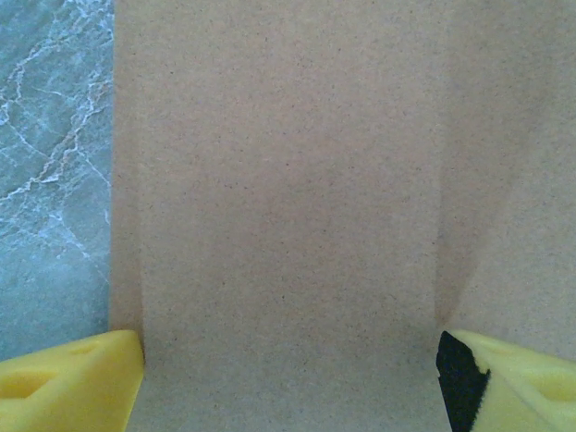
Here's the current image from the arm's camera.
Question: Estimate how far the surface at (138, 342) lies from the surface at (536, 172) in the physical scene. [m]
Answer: 0.114 meters

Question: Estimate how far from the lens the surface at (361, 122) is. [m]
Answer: 0.093 meters

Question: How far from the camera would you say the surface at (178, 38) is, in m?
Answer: 0.090 meters

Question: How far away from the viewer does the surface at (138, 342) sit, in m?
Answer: 0.093 meters

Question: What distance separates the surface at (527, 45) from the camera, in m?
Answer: 0.094 meters

